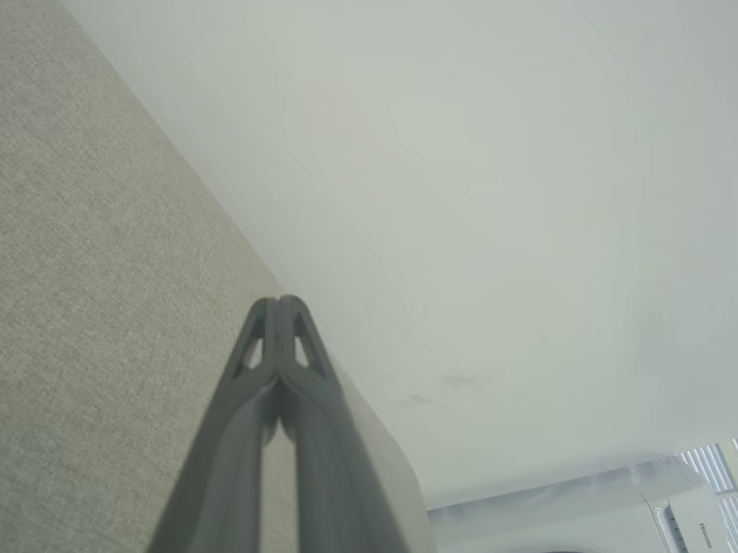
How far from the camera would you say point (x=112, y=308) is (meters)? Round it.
Approx. 0.21 m.
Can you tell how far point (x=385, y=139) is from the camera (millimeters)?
Approx. 599 mm.
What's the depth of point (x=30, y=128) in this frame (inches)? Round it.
Approx. 8 in.
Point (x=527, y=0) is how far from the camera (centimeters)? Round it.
Approx. 52 cm.
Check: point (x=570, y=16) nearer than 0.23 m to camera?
No.
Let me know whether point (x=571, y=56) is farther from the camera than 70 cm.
No.
